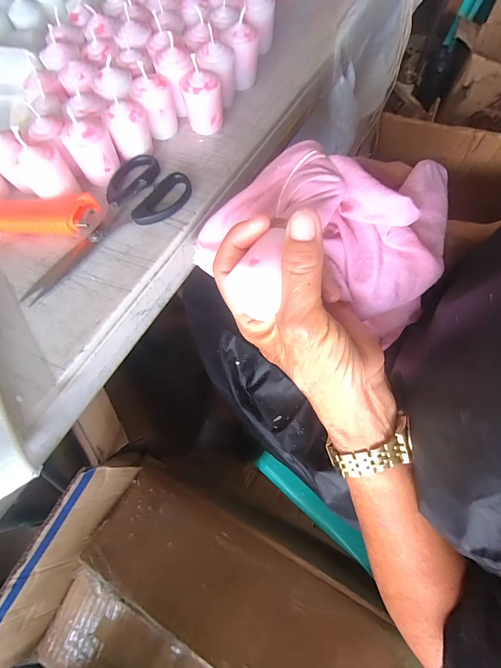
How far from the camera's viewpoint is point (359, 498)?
0.195 m

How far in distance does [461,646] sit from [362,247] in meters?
0.233

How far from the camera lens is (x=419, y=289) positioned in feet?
0.716

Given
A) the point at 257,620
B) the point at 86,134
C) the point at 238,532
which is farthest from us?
the point at 238,532

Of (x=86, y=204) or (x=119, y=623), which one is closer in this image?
(x=86, y=204)

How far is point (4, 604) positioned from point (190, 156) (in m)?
0.478

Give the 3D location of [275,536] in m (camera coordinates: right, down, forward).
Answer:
(0.032, 0.261, 0.396)

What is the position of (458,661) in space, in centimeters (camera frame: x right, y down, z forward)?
(11.1, 17.5, 16.4)

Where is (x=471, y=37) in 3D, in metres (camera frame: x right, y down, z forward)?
(0.782, -1.046, 1.087)

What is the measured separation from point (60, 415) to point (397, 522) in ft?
0.806

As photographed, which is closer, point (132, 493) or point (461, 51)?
point (132, 493)

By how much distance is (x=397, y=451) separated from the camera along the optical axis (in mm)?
179

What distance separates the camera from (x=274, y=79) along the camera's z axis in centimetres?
35.4

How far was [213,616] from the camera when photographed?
32.8 cm

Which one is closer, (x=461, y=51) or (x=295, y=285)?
(x=295, y=285)

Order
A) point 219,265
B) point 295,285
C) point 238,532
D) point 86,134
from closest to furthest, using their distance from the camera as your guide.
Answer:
point 295,285 < point 219,265 < point 86,134 < point 238,532

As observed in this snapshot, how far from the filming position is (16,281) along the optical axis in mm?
259

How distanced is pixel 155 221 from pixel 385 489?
10.60 inches

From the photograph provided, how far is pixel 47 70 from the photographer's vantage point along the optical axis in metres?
0.309

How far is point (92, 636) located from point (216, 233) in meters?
0.467

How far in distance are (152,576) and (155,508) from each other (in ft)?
0.228

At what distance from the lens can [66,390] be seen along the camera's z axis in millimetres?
234

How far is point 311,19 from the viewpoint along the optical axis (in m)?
0.390
